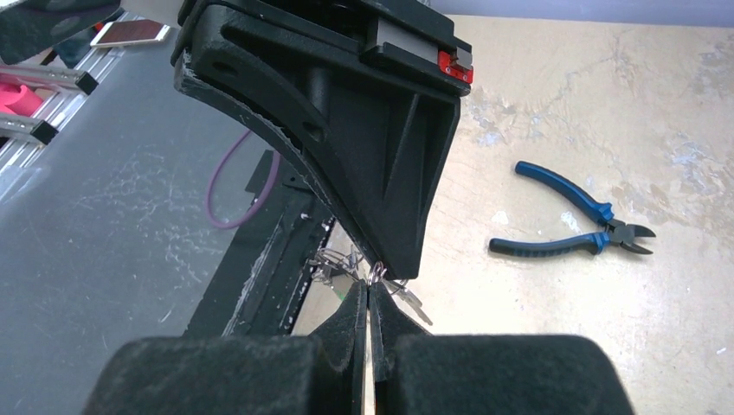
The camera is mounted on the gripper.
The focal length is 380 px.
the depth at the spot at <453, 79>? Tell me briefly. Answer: 0.143 meters from the camera.
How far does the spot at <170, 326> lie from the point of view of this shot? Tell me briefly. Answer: Somewhere near 0.407 meters.
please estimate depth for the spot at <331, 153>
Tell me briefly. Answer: The spot at <331, 153> sits about 0.133 meters away.
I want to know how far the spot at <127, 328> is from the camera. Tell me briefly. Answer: That's 0.414 meters.
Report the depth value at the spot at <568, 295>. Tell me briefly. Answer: The spot at <568, 295> sits about 0.358 meters away.
